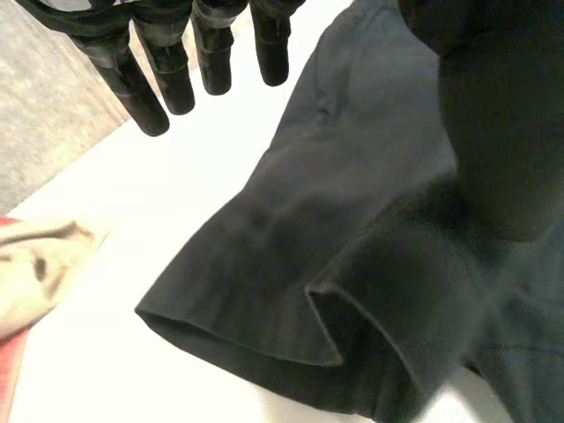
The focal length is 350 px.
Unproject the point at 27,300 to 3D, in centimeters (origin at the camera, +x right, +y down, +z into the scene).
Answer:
(-22.9, 7.7, 30.8)

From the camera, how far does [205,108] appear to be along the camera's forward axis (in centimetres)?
52.6

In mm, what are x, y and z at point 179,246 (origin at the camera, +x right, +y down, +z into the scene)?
(-101, 31, 337)

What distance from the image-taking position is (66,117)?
61.4cm

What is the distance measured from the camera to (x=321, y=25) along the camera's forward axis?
64.0cm

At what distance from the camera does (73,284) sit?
1.098ft

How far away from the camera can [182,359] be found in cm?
25.6

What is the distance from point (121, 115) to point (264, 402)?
629mm

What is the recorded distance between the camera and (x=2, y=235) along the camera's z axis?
390mm

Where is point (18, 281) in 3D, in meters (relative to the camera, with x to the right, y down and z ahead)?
(-0.243, 0.062, 0.314)

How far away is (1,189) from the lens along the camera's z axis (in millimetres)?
570

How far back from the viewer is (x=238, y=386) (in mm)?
232

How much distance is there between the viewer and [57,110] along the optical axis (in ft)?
1.97
